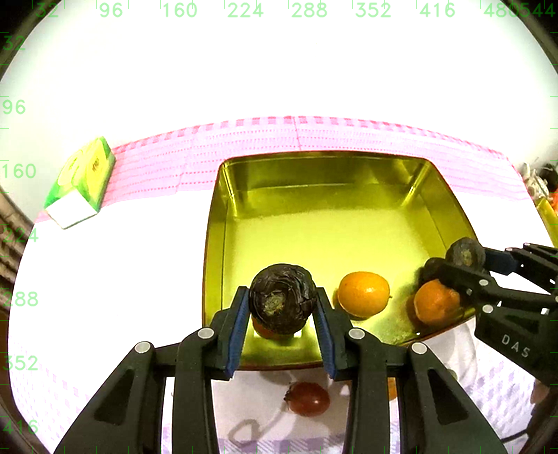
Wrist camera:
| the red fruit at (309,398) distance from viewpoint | 10.8 centimetres. |
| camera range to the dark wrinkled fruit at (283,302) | 10.2 centimetres. |
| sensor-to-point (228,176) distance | 19.9 centimetres. |
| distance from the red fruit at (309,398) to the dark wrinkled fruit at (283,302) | 7.6 centimetres. |
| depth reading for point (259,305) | 10.5 centimetres. |
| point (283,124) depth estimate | 29.9 centimetres. |
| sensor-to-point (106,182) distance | 25.4 centimetres. |
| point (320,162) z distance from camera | 20.4 centimetres. |
